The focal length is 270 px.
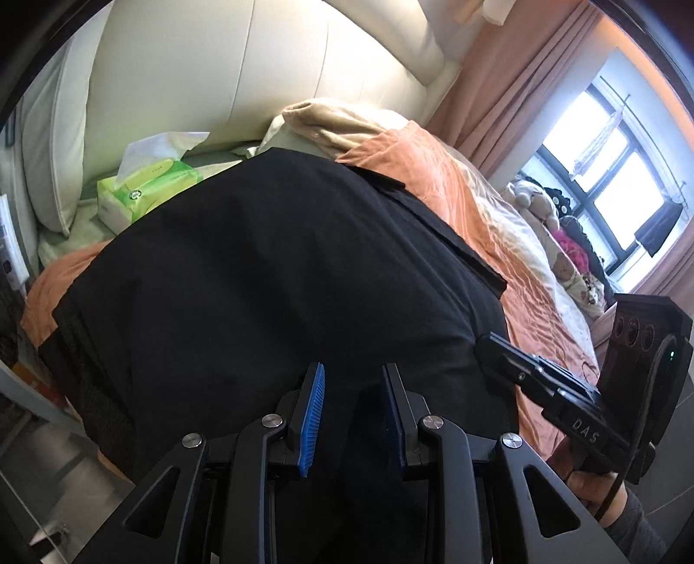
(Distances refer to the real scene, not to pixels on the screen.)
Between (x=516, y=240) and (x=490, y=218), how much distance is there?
0.518 feet

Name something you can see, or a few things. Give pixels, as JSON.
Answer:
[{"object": "headboard", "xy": [260, 65]}]

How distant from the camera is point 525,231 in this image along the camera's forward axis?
1.090 m

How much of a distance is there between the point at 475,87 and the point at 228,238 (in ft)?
5.307

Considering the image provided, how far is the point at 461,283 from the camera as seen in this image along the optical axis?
0.570 ft

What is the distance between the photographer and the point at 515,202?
1.318 meters

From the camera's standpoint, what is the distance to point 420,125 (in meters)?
1.239

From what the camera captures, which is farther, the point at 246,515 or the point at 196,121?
the point at 196,121

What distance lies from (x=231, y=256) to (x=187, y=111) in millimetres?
360

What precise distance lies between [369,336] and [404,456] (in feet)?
0.210

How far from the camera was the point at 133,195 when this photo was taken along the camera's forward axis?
20.3 centimetres

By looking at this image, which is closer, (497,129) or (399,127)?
(399,127)

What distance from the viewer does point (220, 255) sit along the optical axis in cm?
11.6

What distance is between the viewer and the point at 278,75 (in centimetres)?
34.9

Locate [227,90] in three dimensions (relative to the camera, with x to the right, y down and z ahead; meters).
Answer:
(-0.192, -0.337, 0.297)

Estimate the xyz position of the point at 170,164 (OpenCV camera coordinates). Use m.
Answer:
(-0.225, -0.174, 0.252)

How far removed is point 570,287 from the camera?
1.352 meters

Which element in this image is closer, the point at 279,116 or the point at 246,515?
the point at 246,515
